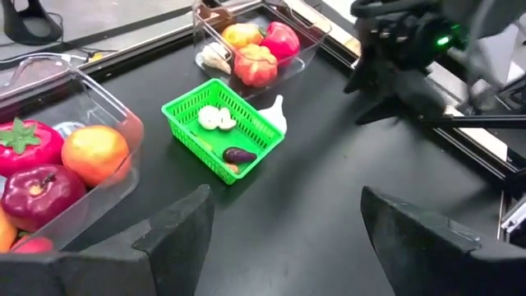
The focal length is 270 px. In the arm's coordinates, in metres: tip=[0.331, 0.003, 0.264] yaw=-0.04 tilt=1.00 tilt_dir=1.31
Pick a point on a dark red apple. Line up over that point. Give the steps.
Dark red apple: at (41, 193)
Going straight down, the gripper lands at: (201, 290)
Offset right in the picture: about -0.170 m
Offset up in the picture: about 0.063 m
Picture right, in the arm's axes = (cos(yaw), sin(yaw)) = (cos(-0.04), sin(-0.04)) = (0.999, -0.040)
Picture up, in the arm's axes = (-sin(yaw), cos(yaw)) = (0.040, 0.999)
Move = offset right * picture right + offset up * picture up = -0.170 * (0.999, -0.040) + 0.063 * (0.040, 0.999) = (-0.167, 0.070) m
Goal = tip + move = (0.331, 0.003) + (-0.167, 0.070) = (0.164, 0.073) m
Length of the move = sqrt((-0.167)^2 + 0.070^2) = 0.181 m
Lined up before the move (within 0.02 m)? 0.181 >= 0.02, so no
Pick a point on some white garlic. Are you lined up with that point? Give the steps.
White garlic: at (275, 111)
Going straight down, the gripper lands at: (201, 290)
Offset right in the picture: about 0.083 m
Offset up in the picture: about 0.272 m
Picture right, in the arm's axes = (cos(yaw), sin(yaw)) = (cos(-0.04), sin(-0.04)) = (0.999, -0.040)
Picture up, in the arm's axes = (-sin(yaw), cos(yaw)) = (0.040, 0.999)
Move = offset right * picture right + offset up * picture up = 0.083 * (0.999, -0.040) + 0.272 * (0.040, 0.999) = (0.094, 0.268) m
Goal = tip + move = (0.331, 0.003) + (0.094, 0.268) = (0.425, 0.271) m
Length of the move = sqrt(0.094^2 + 0.268^2) = 0.284 m
Lined up (within 0.02 m)? 0.284 >= 0.02, so no
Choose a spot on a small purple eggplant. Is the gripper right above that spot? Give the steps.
Small purple eggplant: at (239, 154)
Going straight down, the gripper lands at: (201, 290)
Offset right in the picture: about 0.029 m
Offset up in the picture: about 0.183 m
Picture right, in the arm's axes = (cos(yaw), sin(yaw)) = (cos(-0.04), sin(-0.04)) = (0.999, -0.040)
Picture up, in the arm's axes = (-sin(yaw), cos(yaw)) = (0.040, 0.999)
Move = offset right * picture right + offset up * picture up = 0.029 * (0.999, -0.040) + 0.183 * (0.040, 0.999) = (0.036, 0.182) m
Goal = tip + move = (0.331, 0.003) + (0.036, 0.182) = (0.367, 0.185) m
Length of the move = sqrt(0.036^2 + 0.182^2) = 0.186 m
Lined up (within 0.02 m)? 0.186 >= 0.02, so no
